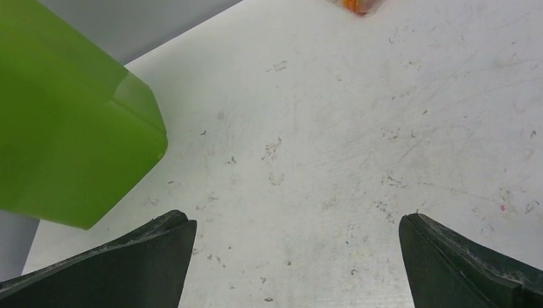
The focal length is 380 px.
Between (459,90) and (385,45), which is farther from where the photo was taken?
(385,45)

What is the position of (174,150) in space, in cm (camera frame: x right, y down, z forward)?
(-15.8, -0.4, 63.9)

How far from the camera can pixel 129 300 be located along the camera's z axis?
0.097m

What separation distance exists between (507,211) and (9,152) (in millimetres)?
601

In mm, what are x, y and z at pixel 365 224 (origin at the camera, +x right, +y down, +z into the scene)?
(97, 72, 380)

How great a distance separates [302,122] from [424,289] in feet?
1.282

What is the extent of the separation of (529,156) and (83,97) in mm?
544

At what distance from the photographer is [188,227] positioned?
150mm

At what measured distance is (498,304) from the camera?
0.234 ft

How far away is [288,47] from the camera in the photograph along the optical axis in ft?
1.914

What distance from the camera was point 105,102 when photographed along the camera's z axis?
22.62 inches

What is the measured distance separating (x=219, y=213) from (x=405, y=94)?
280mm

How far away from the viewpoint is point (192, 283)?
1.589ft

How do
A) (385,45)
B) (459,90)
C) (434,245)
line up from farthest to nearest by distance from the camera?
(385,45), (459,90), (434,245)

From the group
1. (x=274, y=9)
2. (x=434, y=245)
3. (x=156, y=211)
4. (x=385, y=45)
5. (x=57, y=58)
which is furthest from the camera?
(x=274, y=9)

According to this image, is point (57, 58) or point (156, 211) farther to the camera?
point (156, 211)

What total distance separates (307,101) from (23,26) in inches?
15.10

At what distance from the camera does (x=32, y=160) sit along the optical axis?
55.8 centimetres

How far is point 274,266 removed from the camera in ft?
1.388

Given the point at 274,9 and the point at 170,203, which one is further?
the point at 274,9

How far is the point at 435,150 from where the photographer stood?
371 mm

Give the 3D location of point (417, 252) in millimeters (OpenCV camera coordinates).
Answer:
(49, 33, 123)

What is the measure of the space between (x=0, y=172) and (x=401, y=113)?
0.541 meters
